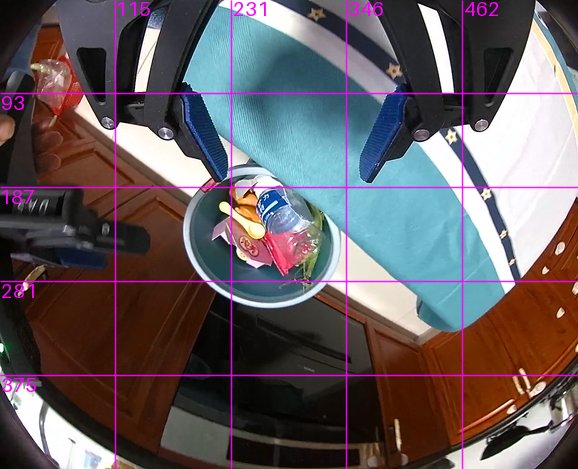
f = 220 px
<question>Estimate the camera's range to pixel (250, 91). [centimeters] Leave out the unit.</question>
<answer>17.1</answer>
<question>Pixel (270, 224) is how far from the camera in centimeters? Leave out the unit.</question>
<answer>34.1</answer>
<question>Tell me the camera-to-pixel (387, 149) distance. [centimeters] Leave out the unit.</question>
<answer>8.2</answer>
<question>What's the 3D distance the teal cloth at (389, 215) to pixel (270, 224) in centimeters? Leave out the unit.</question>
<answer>18.2</answer>
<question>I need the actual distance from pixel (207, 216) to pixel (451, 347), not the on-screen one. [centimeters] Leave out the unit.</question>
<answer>124.0</answer>
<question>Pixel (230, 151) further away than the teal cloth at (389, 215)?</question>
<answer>yes</answer>
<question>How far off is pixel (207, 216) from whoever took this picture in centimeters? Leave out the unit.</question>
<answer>36.3</answer>
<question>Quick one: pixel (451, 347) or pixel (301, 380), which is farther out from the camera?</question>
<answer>pixel (451, 347)</answer>
